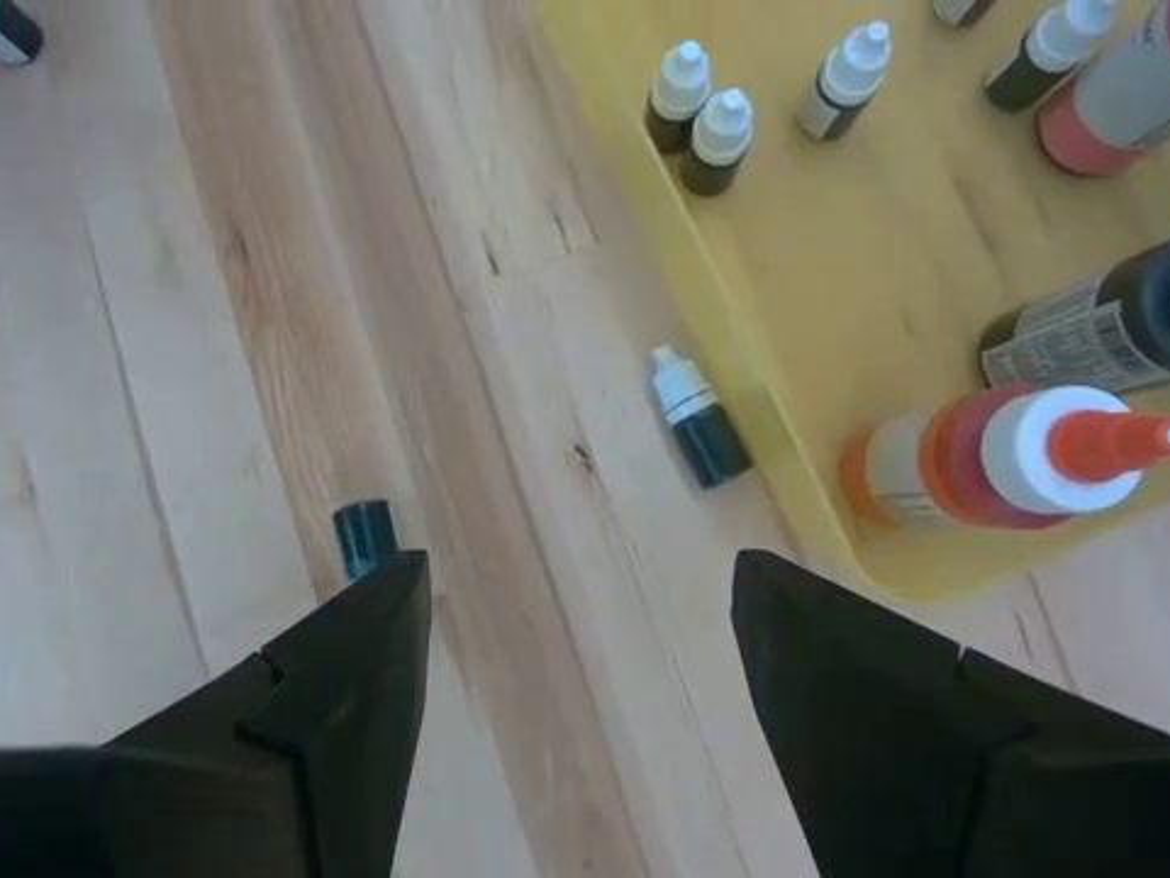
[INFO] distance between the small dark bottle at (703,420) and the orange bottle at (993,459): 8.9 cm
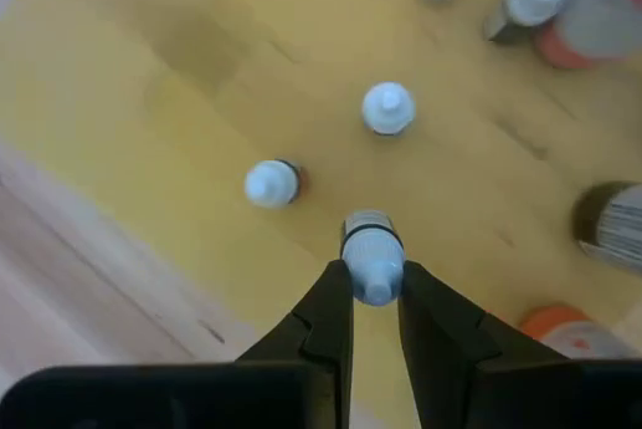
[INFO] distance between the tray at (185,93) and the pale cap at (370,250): 12.7 cm
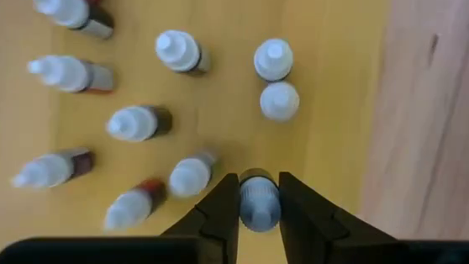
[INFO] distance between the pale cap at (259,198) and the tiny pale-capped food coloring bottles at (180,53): 7.6 cm
